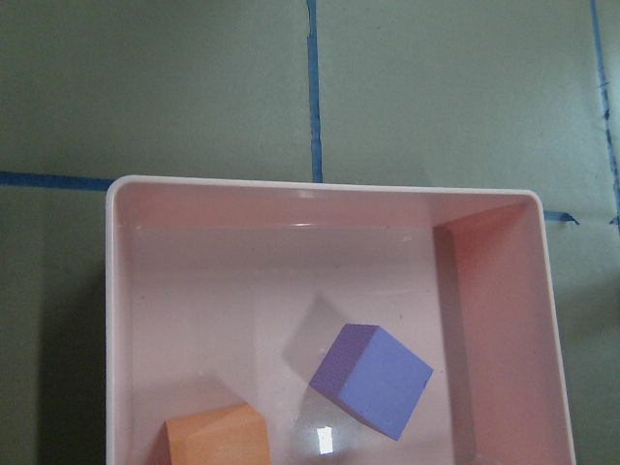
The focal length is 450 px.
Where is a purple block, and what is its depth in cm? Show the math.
Position in the image: (369, 373)
Endpoints: (330, 350), (417, 402)
Size in pixels = √((417 − 330)² + (402 − 350)²) = 101 px
True size ≈ 8.1 cm
Depth = focal length × true size ÷ size in pixels = 450 × 8.1 ÷ 101 = 36.1 cm
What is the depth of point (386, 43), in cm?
47.3
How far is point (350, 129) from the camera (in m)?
0.441
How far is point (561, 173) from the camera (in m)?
0.532
